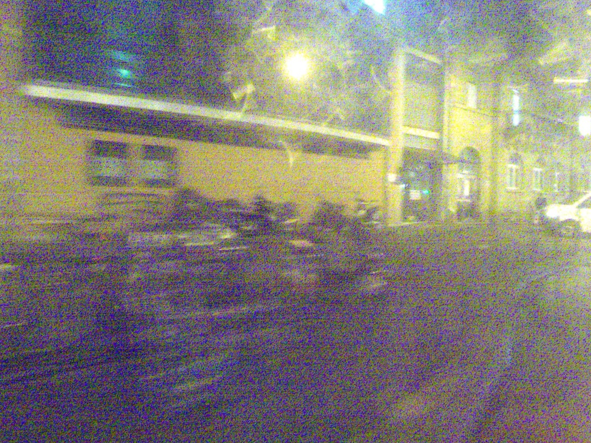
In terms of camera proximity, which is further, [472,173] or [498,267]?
[472,173]

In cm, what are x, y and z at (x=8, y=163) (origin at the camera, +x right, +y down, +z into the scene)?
(-608, -119, 933)

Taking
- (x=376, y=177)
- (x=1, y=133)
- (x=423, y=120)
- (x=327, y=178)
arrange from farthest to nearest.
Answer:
(x=423, y=120)
(x=376, y=177)
(x=327, y=178)
(x=1, y=133)

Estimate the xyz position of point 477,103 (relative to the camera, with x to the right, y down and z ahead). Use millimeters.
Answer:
(8948, -5589, 22330)

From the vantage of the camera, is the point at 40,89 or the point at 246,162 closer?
the point at 40,89

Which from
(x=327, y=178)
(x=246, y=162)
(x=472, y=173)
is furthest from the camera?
(x=472, y=173)

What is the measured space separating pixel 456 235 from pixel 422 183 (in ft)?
14.6

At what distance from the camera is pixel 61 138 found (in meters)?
9.97

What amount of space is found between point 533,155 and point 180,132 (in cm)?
2120

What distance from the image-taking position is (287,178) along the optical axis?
14370 mm

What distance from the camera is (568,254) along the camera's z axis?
40.5 feet

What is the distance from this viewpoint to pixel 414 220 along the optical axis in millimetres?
19463

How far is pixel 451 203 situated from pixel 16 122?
17.3 metres

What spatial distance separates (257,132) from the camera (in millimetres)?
13499

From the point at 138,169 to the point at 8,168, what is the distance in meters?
2.83

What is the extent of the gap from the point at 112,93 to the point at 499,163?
63.7ft

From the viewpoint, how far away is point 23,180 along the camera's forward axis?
31.2ft

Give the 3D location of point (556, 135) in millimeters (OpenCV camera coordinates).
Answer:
(14030, -4490, 24648)

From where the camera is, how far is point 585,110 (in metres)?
30.9

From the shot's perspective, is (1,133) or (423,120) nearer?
(1,133)

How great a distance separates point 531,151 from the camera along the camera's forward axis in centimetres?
2507

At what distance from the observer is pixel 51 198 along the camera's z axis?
390 inches

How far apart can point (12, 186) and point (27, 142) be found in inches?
38.6
